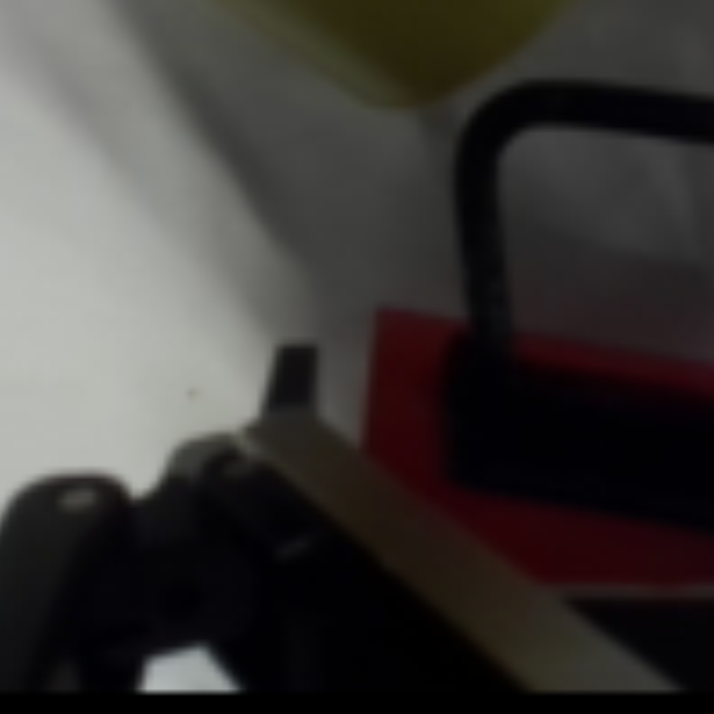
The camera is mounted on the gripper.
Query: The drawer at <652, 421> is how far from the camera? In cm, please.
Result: 16.6 cm or so.
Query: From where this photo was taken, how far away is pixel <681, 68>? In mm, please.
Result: Maybe 167 mm.
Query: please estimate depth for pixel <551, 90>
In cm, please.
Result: 15.6 cm or so.
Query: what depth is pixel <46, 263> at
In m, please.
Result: About 0.203 m from the camera.
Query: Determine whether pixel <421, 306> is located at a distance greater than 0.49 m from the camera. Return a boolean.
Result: false
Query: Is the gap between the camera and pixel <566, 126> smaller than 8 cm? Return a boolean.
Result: false
